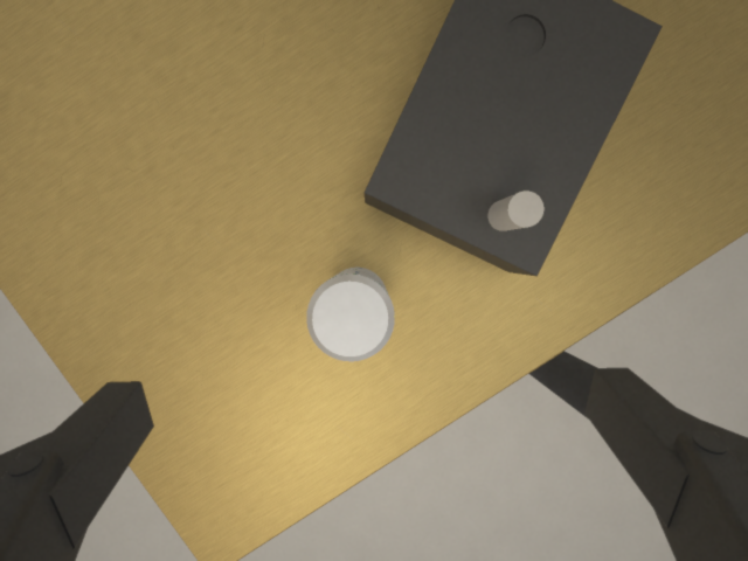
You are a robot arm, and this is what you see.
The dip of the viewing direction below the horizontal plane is 86°.
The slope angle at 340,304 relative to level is 0°.
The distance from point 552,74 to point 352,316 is 231 mm.
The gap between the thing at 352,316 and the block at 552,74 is 52 mm.
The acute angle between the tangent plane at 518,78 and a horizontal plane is 0°.
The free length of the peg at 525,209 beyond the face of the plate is 46 mm.
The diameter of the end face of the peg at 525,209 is 23 mm.
